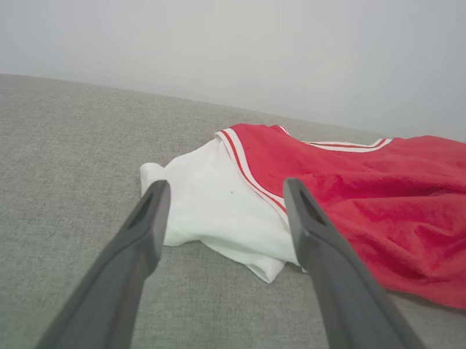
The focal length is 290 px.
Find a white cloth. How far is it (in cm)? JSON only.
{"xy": [220, 216], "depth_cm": 19.1}
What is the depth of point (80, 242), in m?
0.180
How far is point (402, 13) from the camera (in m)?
0.479
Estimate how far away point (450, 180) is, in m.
0.211
